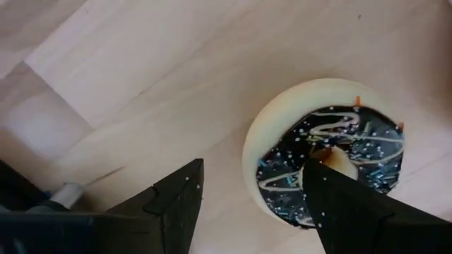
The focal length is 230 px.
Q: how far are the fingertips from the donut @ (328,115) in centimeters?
Approx. 4.3 centimetres

